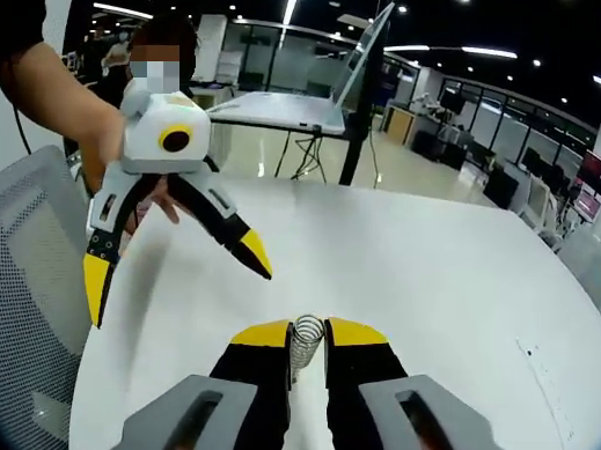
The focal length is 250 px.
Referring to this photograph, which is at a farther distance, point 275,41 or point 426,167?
point 275,41

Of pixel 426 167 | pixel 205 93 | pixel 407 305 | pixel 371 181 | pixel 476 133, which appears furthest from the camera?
pixel 476 133

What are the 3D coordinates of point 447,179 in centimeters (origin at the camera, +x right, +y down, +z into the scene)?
(256.5, -76.6, 368.7)

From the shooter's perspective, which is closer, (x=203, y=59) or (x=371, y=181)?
(x=371, y=181)

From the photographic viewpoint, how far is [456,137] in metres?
4.262

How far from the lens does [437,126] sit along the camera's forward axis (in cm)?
425.8

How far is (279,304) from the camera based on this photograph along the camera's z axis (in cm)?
26.9

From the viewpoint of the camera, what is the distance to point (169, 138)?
157mm

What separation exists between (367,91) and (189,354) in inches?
23.98

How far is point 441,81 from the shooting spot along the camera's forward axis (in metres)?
4.763

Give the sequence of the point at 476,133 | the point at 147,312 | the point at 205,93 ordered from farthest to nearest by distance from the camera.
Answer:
1. the point at 476,133
2. the point at 205,93
3. the point at 147,312

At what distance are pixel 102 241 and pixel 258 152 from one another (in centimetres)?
273.7

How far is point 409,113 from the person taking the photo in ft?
14.486

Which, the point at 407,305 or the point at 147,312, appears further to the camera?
the point at 407,305

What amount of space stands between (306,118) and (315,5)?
18.294ft

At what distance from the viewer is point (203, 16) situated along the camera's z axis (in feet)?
12.862

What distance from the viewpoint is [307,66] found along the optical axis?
465.1 cm

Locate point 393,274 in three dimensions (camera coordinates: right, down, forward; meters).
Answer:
(0.138, 0.075, 0.345)

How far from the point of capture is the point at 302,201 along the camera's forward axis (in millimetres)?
473

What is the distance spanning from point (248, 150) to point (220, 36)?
415.9cm

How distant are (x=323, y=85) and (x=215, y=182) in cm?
557.6

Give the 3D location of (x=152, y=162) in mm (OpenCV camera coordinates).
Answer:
(-118, -49, 166)

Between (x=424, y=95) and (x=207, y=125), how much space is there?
5977 mm
